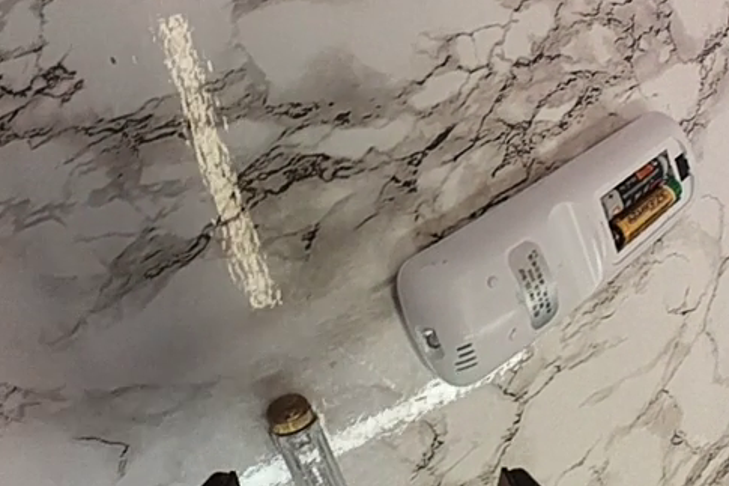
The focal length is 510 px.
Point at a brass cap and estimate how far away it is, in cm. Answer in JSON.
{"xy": [289, 413], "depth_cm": 13.6}
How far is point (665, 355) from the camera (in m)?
0.204
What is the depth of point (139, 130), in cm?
12.8
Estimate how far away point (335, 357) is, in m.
0.150
